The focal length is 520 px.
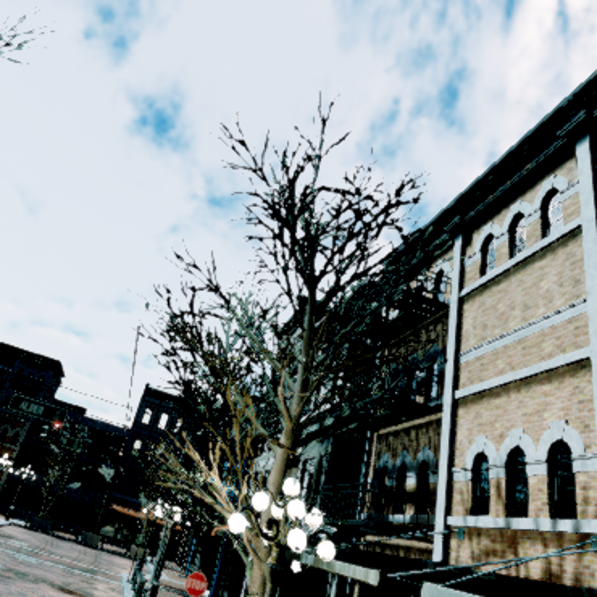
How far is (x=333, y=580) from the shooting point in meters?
14.1

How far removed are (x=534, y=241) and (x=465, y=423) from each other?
3.97 metres

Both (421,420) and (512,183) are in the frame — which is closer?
(512,183)

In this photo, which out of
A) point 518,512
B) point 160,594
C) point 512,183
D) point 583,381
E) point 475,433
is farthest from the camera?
point 160,594

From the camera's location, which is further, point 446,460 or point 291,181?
point 446,460

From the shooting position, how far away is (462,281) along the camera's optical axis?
13128 millimetres

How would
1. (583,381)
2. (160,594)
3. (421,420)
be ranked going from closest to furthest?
(583,381) < (421,420) < (160,594)

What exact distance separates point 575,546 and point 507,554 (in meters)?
2.05

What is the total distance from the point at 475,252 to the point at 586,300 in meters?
4.02

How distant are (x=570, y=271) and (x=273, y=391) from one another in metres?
5.73

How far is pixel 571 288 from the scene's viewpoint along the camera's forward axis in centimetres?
963

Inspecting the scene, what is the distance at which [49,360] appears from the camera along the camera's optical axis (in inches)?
1749

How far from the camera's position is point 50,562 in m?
23.2

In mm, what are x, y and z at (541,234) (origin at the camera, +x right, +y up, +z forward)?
(4725, 1347, 10890)

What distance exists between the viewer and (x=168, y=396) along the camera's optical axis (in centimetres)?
4980

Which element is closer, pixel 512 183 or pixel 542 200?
pixel 542 200

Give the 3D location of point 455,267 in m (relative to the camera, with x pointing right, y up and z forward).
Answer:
(3.80, 0.87, 13.44)

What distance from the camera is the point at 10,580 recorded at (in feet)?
54.2

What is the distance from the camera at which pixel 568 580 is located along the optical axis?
8041mm

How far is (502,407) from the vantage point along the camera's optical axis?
34.2 feet

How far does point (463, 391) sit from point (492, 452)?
5.27ft

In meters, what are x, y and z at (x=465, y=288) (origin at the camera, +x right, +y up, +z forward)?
(3.84, 0.34, 12.85)

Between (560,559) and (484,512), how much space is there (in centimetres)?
211
